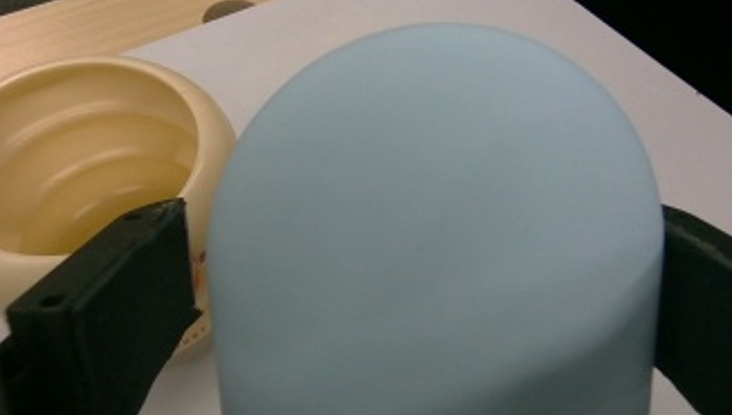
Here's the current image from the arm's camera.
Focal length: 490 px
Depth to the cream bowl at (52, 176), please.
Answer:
20.5cm
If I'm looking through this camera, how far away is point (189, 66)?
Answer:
31.8cm
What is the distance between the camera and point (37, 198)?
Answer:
19.9cm
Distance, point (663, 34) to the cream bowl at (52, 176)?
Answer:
93.0cm
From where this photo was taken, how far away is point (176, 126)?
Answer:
20.2cm
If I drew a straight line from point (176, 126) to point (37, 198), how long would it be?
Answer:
6.5cm
